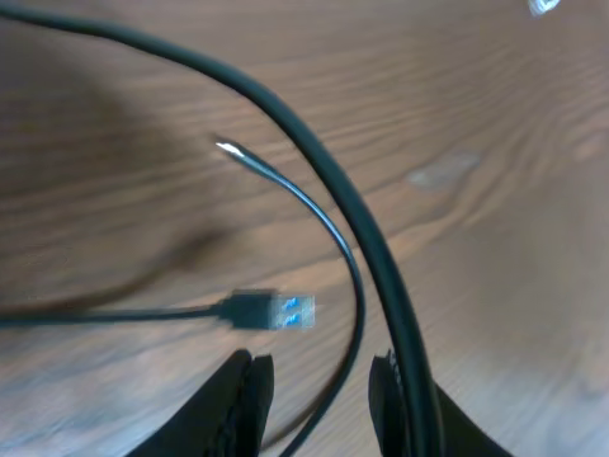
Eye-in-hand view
Prompt: How far apart are the surface at column 565, row 26 and the surface at column 111, row 352 in real space, point to point? (in meters)
Response: 0.575

Prompt: How far apart are the surface at column 572, row 249 and the surface at column 514, row 179 in real space, point to point? (in meters)
Response: 0.115

Prompt: How far apart are the surface at column 104, row 78 and the surface at column 604, row 28 in real space, point to point? (in meters)
Response: 0.676

Prompt: Is distance camera to the surface at column 104, row 78 smaller than 0.1 m?
Response: nope

Prompt: Please tell me the depth of the surface at column 604, row 28 as seen from the camera. (in meters)
Response: 0.560

Prompt: Looking at this photo, what's the depth of the surface at column 111, row 352? (in meters)
Response: 0.156

Prompt: Camera-to-surface at column 514, row 179 range? (in meters)
Response: 0.349

